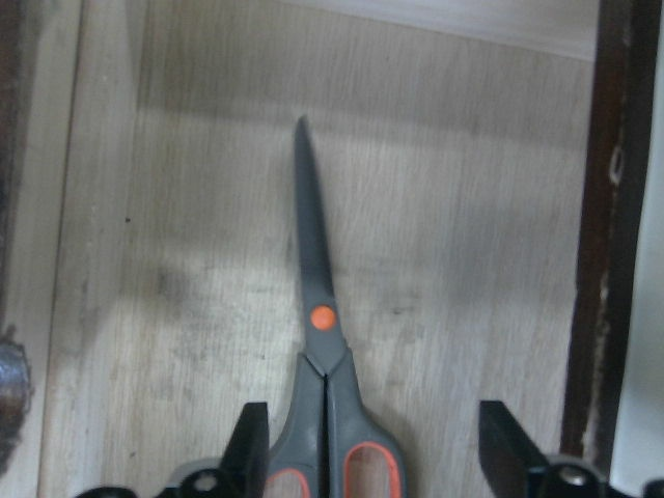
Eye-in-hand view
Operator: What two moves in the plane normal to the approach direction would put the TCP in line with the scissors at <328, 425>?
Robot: Left by 15 millimeters / down by 19 millimeters.
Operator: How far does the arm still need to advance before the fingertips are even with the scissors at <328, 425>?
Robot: 37 millimeters.
